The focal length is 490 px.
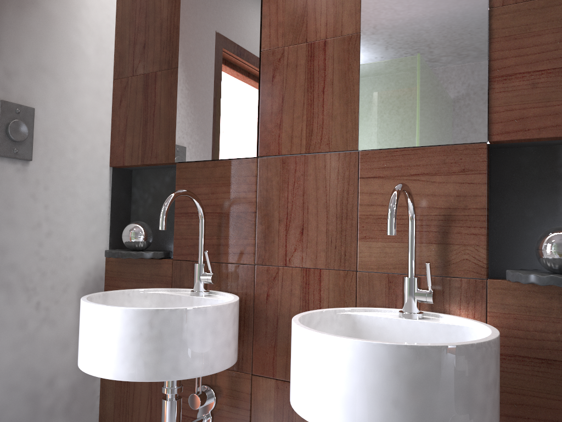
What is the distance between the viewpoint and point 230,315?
1.24 m

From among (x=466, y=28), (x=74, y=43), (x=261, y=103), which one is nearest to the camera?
(x=466, y=28)

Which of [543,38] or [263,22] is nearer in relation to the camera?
[543,38]

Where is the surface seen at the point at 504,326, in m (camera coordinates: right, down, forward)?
(0.50, 0.26, 1.10)

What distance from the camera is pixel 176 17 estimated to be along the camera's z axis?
163 centimetres

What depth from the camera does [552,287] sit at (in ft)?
3.47

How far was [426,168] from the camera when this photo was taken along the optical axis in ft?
3.94

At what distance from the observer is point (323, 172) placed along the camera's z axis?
1.34 meters

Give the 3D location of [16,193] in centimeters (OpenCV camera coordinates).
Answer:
(-79, -5, 145)

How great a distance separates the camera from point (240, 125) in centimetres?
148

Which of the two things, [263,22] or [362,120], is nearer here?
[362,120]

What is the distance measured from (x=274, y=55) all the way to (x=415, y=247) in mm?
701

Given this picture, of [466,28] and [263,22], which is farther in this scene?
[263,22]

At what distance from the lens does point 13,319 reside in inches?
56.7

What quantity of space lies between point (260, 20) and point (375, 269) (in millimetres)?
814

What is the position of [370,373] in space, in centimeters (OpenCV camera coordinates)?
(15, 27, 82)

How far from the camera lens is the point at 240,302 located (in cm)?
145

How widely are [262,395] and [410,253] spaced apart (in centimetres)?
61

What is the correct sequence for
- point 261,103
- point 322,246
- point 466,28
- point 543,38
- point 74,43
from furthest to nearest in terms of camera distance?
point 74,43 → point 261,103 → point 322,246 → point 466,28 → point 543,38

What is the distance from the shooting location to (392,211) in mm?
1010

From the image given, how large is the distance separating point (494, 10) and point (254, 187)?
766mm

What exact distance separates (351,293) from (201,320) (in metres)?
0.40

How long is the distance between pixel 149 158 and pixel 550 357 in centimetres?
129
